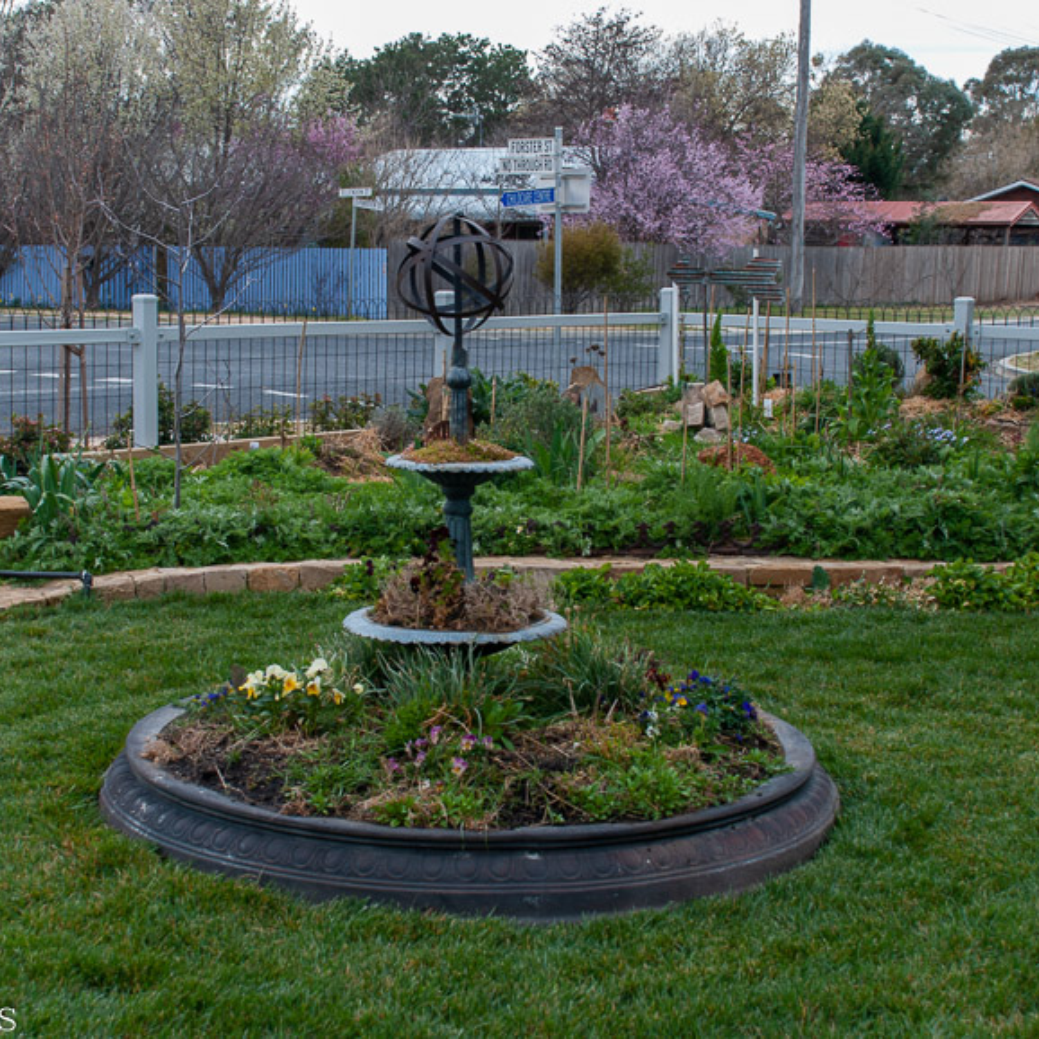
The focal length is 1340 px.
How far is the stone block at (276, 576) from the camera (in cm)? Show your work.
Opposite edges: (247, 578), (299, 578)
Real size ~ 27.3 cm
Size in pixels = 299 - 247 = 52 px
Depth = focal length * real size / size in pixels = 1340 * 27.3 / 52 = 703.5 cm
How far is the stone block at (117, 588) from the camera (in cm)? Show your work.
Opposite edges: (93, 588), (136, 586)
Real size ~ 21.2 cm
Size in pixels = sqrt((136 - 93)**2 + (588 - 586)**2) = 43 px
Depth = focal length * real size / size in pixels = 1340 * 21.2 / 43 = 660.7 cm
